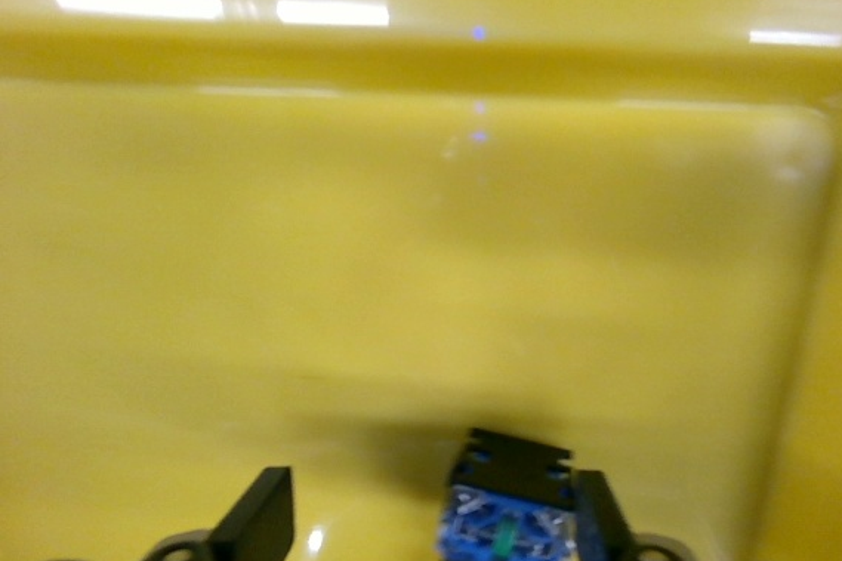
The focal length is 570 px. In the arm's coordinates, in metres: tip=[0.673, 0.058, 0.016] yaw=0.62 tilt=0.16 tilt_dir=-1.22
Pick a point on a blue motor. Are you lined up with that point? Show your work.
Blue motor: at (502, 541)
Spot straight below the gripper: (439, 490)
Gap right in the picture ≈ 0.018 m
Gap up in the picture ≈ -0.008 m
Picture right, in the arm's axes = (cos(yaw), sin(yaw)) = (cos(0.62), sin(0.62)) = (0.814, 0.581)
Picture up, in the arm's axes = (-sin(yaw), cos(yaw)) = (-0.581, 0.814)
Move = gap right × picture right + gap up × picture up = 0.018 × (0.814, 0.581) + (-0.008) × (-0.581, 0.814) = (0.019, 0.004) m
Target = tip + move = (0.673, 0.058) + (0.019, 0.004) = (0.692, 0.062) m
Length of the move = √(0.019² + 0.004²) = 0.019 m
Lined up (within 0.02 m)? 0.019 < 0.02, so yes
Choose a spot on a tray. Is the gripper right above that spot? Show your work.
Tray: at (444, 222)
Spot straight below the gripper: (439, 490)
Gap right in the picture ≈ 0.002 m
Gap up in the picture ≈ 0.073 m
Picture right, in the arm's axes = (cos(yaw), sin(yaw)) = (cos(0.62), sin(0.62)) = (0.814, 0.581)
Picture up, in the arm's axes = (-sin(yaw), cos(yaw)) = (-0.581, 0.814)
Move = gap right × picture right + gap up × picture up = 0.002 × (0.814, 0.581) + 0.073 × (-0.581, 0.814) = (-0.041, 0.061) m
Target = tip + move = (0.673, 0.058) + (-0.041, 0.061) = (0.632, 0.119) m
Length of the move = √((-0.041)² + 0.061²) = 0.073 m
Lined up (within 0.02 m)? 0.073 ≥ 0.02, so no
